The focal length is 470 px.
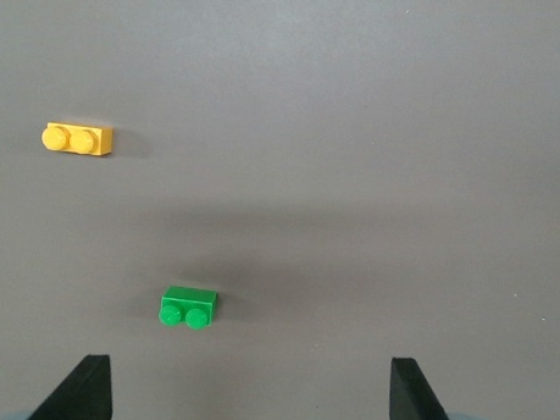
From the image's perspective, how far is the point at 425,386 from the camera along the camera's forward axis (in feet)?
0.59

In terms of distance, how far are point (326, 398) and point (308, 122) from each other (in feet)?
1.23

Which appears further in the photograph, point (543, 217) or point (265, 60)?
point (543, 217)

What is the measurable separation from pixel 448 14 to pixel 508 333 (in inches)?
16.52

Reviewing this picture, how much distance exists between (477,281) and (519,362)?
133 mm

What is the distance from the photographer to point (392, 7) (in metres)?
0.54

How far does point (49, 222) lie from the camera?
602mm

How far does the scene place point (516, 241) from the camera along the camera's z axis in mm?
604

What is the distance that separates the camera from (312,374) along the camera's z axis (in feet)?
2.13

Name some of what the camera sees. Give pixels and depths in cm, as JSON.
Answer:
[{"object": "green two-stud brick", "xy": [188, 307], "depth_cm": 58.5}, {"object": "yellow block", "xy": [77, 138], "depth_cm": 52.9}]

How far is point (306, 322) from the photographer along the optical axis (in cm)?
63.1

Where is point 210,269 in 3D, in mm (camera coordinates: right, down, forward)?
(-90, 76, 615)

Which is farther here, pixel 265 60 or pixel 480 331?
pixel 480 331

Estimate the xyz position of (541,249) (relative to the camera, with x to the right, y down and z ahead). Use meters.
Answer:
(0.336, 0.051, 0.607)

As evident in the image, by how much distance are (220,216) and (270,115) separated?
0.14m

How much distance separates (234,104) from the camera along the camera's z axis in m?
0.57

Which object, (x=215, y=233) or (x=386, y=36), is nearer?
(x=386, y=36)

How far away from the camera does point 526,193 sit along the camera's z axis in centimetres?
59.0
